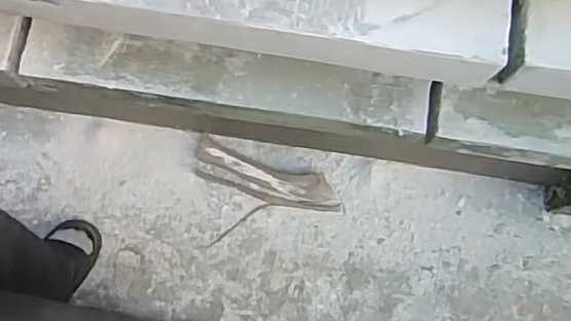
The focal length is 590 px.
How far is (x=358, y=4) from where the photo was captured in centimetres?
60.3

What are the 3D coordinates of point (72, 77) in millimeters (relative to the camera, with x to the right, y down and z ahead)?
(-312, -121, 872)

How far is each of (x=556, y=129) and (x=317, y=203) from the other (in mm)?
593

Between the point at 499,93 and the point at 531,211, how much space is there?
554 mm

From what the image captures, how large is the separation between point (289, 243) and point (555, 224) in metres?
0.599

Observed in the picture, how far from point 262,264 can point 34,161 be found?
1.879ft

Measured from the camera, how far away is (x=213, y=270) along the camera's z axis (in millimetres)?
1328

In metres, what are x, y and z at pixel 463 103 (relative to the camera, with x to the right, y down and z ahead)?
(0.264, -0.084, 0.880)

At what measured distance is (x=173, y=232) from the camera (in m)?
1.345

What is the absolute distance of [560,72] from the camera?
23.75 inches

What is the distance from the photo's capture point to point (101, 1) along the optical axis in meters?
0.598

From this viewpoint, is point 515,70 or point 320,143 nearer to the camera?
point 515,70

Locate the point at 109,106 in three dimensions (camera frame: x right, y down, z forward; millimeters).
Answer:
(-404, -124, 1365)

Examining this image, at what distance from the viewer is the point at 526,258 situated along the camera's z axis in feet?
4.352

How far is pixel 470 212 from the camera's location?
4.440 feet

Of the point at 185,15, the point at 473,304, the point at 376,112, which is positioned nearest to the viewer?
the point at 185,15

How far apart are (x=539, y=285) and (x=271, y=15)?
1009 mm

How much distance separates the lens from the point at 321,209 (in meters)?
1.348

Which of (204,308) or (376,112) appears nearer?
(376,112)

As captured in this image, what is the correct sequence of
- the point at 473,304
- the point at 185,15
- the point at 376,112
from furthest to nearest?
the point at 473,304, the point at 376,112, the point at 185,15

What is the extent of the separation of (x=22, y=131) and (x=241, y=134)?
1.648ft

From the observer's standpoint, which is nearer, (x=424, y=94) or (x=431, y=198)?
(x=424, y=94)

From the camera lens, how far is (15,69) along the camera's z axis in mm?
891
